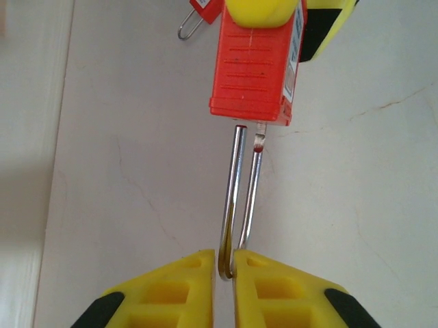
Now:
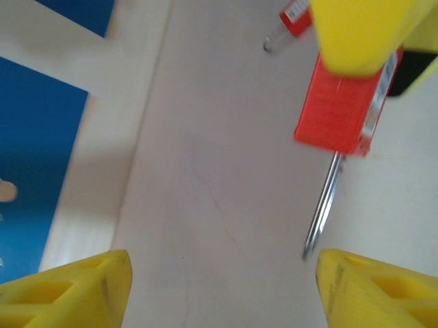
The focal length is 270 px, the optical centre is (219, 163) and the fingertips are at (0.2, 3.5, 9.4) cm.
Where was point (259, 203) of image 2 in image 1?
[195, 196]
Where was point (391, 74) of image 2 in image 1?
[300, 31]
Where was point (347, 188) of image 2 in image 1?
[276, 167]
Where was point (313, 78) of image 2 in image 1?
[221, 34]
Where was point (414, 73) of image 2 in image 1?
[322, 33]
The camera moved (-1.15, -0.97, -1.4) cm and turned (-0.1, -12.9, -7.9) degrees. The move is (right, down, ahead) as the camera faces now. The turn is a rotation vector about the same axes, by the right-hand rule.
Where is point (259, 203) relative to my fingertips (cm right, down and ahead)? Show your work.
In image 1: (195, 196)
Lens distortion: small
Corrected for the turn = (195, 196) rotated by (0.1, 12.9, 7.9) degrees = (252, 196)
Parallax in x = 252 - 259 = -7 px, too small to triangulate
Estimated depth ≈ 32.6 cm
Right of the camera = (x - centre x) · depth / focal length = (259 - 219) · 32.6 / 270 = 4.8 cm
Down from the camera = (y - centre y) · depth / focal length = (203 - 163) · 32.6 / 270 = 4.8 cm
Offset = (right, down, depth) - fingertips = (4.8, 4.8, 32.6) - (0.2, 3.5, 9.4) = (4.6, 1.3, 23.2) cm
Would closing now pinch that exact spot? no
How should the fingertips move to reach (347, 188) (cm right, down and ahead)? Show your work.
In image 1: (276, 167)
Lens distortion: small
Corrected for the turn = (276, 167) rotated by (0.1, 12.9, 7.9) degrees = (342, 180)
Parallax in y = 180 - 188 = -8 px, too small to triangulate
Estimated depth ≈ 25.5 cm
Right of the camera = (x - centre x) · depth / focal length = (347 - 219) · 25.5 / 270 = 12.1 cm
Down from the camera = (y - centre y) · depth / focal length = (188 - 163) · 25.5 / 270 = 2.4 cm
Offset = (right, down, depth) - fingertips = (12.1, 2.4, 25.5) - (0.2, 3.5, 9.4) = (11.9, -1.1, 16.1) cm
Would closing now pinch that exact spot? no
